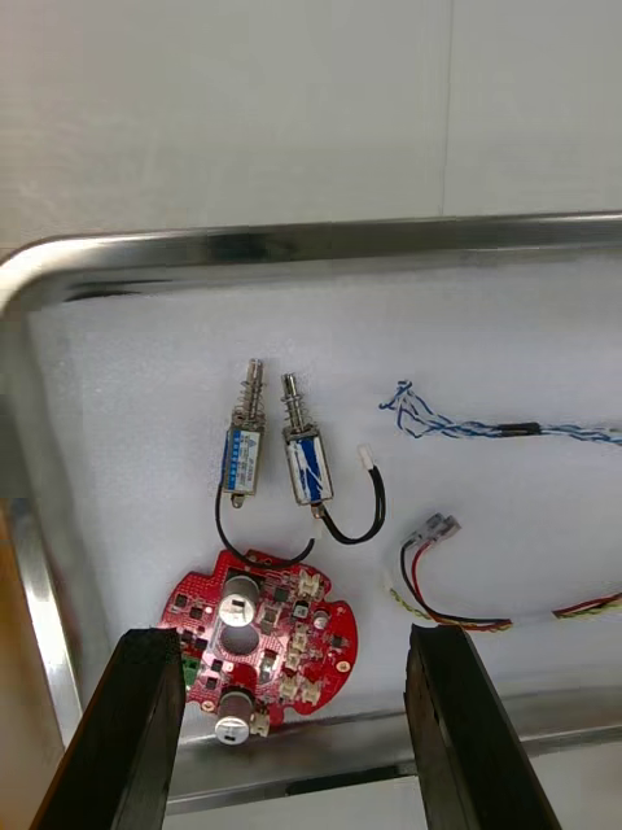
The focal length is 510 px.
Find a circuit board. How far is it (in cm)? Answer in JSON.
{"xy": [301, 650], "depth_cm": 23.3}
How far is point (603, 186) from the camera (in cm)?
20.8
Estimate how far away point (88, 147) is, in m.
0.178
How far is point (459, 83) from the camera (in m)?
0.190
